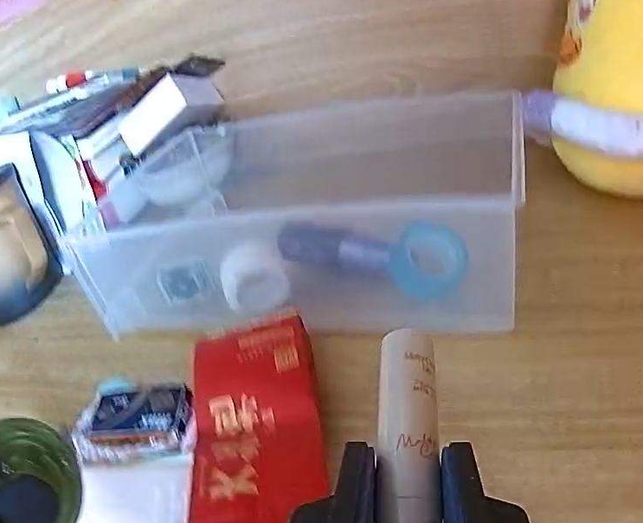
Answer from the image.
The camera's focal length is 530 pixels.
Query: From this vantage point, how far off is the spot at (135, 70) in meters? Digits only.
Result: 0.500
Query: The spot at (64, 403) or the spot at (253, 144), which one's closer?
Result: spot at (64, 403)
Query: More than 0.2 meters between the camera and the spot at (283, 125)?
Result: yes
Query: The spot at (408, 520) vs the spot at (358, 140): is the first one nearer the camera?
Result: yes
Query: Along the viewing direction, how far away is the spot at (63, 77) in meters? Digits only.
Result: 0.514
